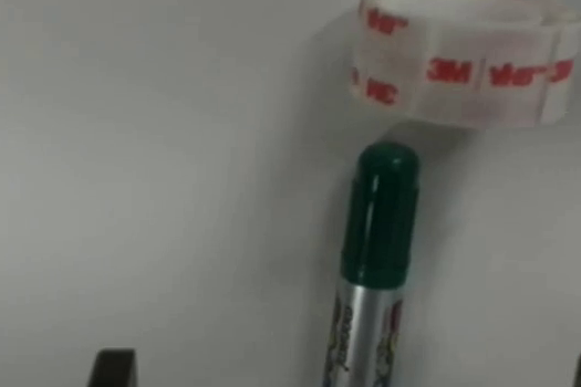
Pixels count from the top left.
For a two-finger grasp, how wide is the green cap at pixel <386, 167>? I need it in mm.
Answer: Something like 16mm.
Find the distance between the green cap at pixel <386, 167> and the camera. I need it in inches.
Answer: About 7.6in from the camera.
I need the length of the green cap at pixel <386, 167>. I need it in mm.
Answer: About 36mm.
